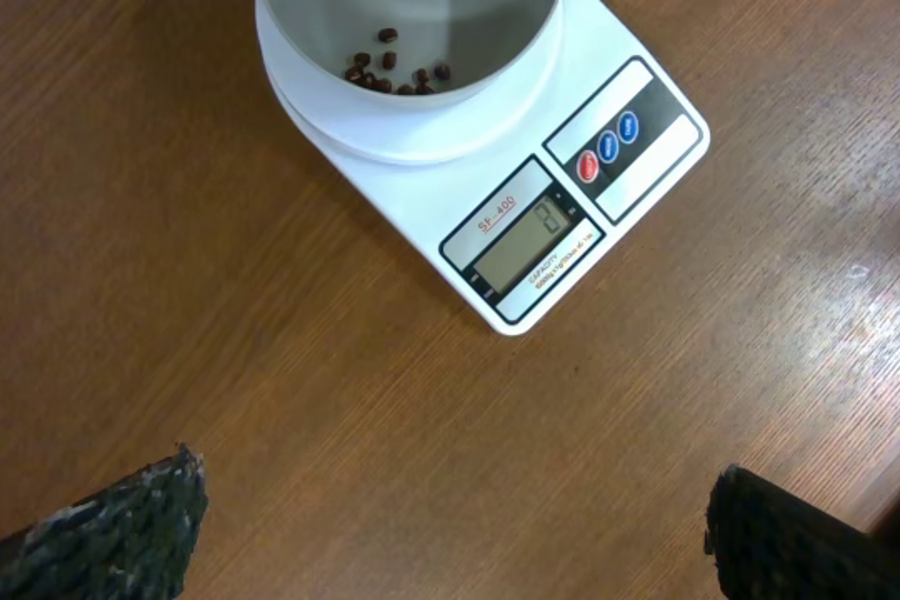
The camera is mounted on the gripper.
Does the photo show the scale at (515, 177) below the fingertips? no
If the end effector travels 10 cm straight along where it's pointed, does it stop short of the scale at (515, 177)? yes
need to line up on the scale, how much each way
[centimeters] right by 2.5 cm and up by 0.8 cm
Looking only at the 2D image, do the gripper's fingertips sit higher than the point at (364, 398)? no
